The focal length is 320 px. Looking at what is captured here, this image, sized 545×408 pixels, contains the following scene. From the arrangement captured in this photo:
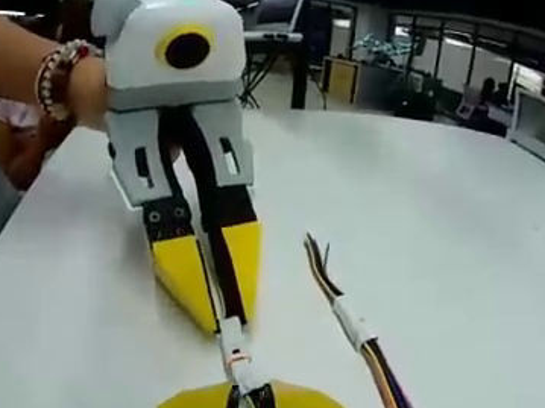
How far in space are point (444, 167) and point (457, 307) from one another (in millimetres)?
316

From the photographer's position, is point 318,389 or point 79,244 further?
point 79,244

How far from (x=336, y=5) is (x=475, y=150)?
6035mm

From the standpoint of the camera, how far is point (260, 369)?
0.135 meters

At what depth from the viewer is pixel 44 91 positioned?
0.611 ft

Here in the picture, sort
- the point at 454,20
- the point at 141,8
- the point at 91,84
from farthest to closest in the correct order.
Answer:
the point at 454,20 > the point at 91,84 > the point at 141,8

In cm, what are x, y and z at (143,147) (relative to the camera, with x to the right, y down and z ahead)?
(-6.8, -3.2, 16.1)

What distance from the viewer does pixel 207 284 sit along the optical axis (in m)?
0.144

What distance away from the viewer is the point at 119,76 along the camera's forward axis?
0.141 metres

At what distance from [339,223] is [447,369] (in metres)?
0.145

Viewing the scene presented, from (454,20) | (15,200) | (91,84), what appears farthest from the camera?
(454,20)

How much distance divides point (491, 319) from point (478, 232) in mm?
126

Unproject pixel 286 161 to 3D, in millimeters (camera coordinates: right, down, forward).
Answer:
(16, -49, 368)

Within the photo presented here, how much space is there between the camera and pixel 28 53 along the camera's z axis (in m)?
0.196

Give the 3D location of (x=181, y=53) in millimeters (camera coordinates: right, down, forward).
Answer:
(-42, -75, 141)

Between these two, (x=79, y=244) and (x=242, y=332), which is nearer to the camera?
(x=242, y=332)

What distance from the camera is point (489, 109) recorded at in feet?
11.453

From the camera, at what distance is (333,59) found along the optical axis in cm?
477.6

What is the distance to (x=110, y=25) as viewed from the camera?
0.437ft

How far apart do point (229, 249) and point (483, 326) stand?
170 millimetres

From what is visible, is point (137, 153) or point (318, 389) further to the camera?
point (137, 153)

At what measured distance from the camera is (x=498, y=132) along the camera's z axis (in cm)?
334.4

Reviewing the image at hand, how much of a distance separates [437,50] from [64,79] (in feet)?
19.956
